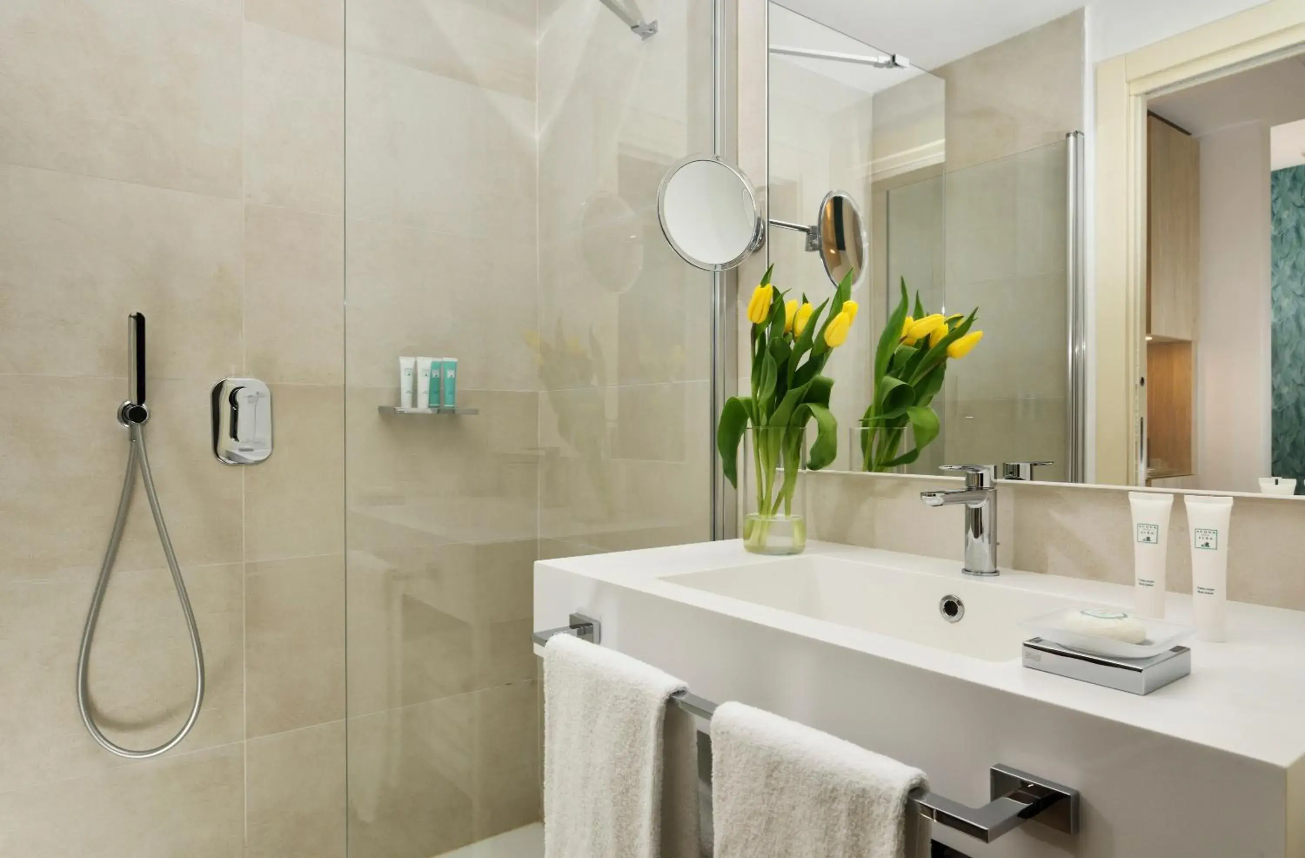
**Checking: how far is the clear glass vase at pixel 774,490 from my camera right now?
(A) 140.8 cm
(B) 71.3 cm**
A

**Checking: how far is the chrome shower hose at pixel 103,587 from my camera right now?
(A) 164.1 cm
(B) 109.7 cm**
A

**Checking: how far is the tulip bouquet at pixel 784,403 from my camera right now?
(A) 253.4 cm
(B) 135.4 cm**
B

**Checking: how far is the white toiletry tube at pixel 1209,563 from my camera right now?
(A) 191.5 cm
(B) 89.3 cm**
B

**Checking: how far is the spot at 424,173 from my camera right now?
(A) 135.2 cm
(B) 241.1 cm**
A

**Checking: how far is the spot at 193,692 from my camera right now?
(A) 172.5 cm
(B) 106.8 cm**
A

